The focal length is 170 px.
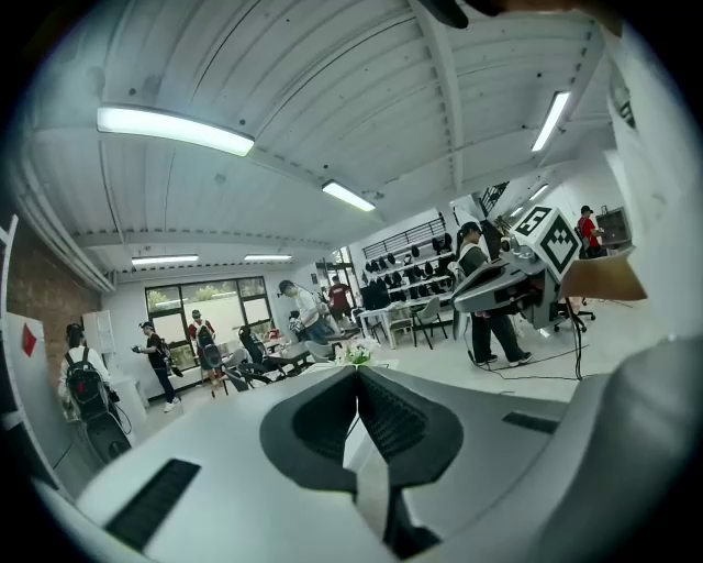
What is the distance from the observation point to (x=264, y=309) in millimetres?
5076

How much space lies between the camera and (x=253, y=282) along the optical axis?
4.901 meters

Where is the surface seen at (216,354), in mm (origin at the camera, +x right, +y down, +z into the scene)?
(-2649, 1401, 2536)

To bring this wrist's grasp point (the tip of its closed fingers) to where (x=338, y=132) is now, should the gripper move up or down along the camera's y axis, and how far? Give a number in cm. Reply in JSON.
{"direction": "up", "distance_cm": 169.9}

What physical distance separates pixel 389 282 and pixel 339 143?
9.067 ft

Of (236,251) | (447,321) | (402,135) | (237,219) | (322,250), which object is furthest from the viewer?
(322,250)

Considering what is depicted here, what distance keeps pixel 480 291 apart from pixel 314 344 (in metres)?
1.964

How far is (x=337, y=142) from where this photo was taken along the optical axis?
62.34 inches

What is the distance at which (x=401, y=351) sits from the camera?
2.738 metres

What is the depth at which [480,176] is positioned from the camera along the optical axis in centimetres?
274.9

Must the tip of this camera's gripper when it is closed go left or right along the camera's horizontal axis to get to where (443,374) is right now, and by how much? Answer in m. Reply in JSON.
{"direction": "right", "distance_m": 1.060}

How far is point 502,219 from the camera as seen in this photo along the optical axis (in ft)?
16.587

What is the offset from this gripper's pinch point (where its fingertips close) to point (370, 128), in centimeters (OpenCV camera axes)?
(18.5, -178.8, 134.8)

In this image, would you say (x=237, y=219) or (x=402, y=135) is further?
(x=237, y=219)

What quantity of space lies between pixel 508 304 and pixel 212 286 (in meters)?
5.653

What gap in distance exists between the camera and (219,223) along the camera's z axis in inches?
91.07

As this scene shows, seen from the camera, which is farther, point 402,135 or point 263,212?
point 263,212

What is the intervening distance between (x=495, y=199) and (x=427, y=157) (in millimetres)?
5740

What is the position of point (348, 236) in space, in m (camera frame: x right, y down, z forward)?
(-0.137, -1.326, 4.715)

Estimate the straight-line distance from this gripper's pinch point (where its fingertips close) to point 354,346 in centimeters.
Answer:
70.4

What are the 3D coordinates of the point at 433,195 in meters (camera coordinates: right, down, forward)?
(1.823, -1.999, 3.325)

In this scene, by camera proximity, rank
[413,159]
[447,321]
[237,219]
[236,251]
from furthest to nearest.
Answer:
[236,251], [447,321], [237,219], [413,159]

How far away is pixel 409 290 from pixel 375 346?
2.969 meters

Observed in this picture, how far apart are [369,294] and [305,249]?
7.263 ft

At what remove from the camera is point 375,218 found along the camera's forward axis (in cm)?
371.4

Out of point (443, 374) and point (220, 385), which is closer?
point (443, 374)

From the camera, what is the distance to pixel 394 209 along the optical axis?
3783 mm
